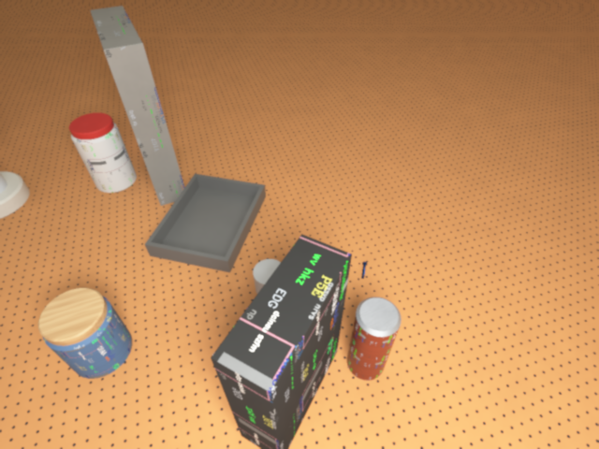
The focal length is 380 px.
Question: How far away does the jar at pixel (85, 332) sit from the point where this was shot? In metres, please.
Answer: 0.46m

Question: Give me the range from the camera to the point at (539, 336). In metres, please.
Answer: 0.57m

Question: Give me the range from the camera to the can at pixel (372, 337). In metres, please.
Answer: 0.43m

